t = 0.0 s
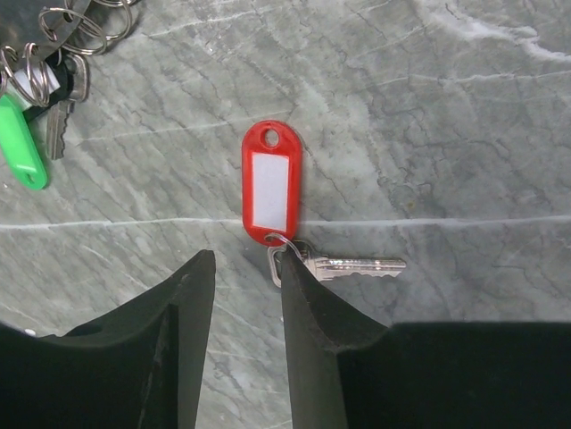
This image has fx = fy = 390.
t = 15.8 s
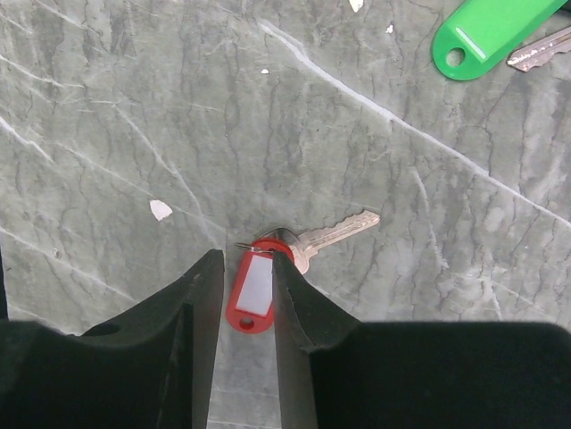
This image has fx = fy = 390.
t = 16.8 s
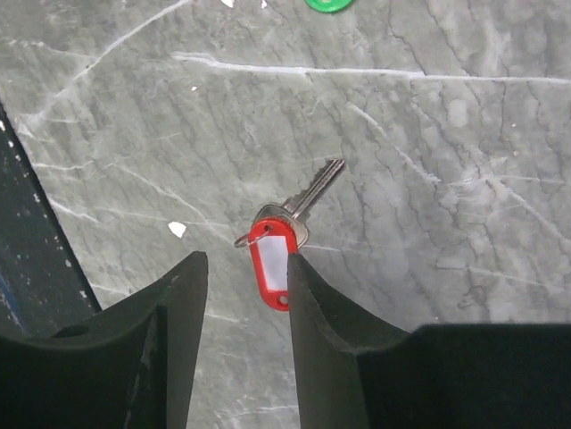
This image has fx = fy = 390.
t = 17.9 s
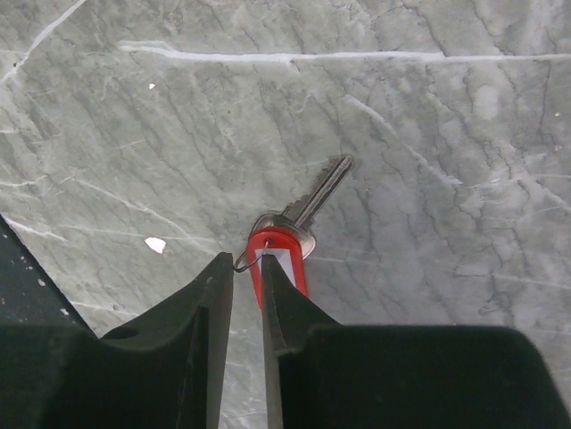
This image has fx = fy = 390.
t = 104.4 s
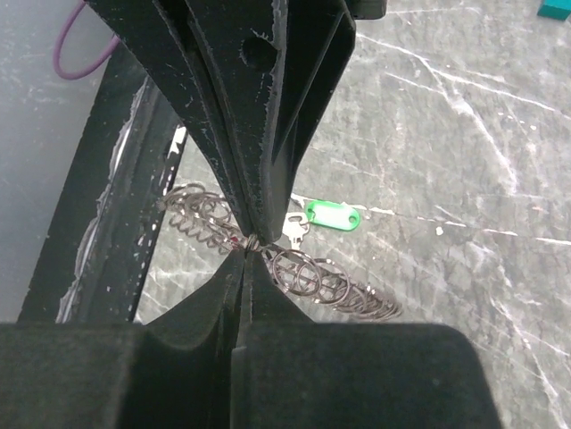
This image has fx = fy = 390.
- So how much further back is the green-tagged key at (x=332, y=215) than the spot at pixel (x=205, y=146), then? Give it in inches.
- 9.6 inches
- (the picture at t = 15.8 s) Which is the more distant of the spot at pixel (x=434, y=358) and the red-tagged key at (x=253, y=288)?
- the red-tagged key at (x=253, y=288)
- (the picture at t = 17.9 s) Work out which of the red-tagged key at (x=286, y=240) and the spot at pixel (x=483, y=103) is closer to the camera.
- the spot at pixel (x=483, y=103)
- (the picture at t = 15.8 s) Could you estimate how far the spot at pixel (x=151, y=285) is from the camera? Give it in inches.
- 6.7 inches
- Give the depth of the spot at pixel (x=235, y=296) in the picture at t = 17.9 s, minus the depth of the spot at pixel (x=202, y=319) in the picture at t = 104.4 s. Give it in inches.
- 3.7 inches
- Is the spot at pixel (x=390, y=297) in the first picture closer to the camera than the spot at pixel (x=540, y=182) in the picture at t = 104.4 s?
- yes
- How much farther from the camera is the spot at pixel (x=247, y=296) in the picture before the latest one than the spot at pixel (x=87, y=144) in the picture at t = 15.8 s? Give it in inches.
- 1.0 inches
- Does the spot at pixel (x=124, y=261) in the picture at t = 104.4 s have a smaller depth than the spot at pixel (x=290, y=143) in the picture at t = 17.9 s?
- no
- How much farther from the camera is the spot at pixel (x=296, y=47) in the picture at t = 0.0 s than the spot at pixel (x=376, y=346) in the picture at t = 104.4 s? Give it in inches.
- 3.6 inches
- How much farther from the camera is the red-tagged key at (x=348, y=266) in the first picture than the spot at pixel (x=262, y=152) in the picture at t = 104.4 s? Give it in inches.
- 1.7 inches
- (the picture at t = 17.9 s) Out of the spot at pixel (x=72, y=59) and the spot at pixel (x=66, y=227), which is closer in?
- the spot at pixel (x=72, y=59)
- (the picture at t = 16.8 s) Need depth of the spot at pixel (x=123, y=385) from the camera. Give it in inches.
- 2.3 inches
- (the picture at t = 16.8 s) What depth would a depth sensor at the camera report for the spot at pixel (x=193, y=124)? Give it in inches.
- 6.7 inches
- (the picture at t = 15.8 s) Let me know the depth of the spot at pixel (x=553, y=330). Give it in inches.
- 1.4 inches
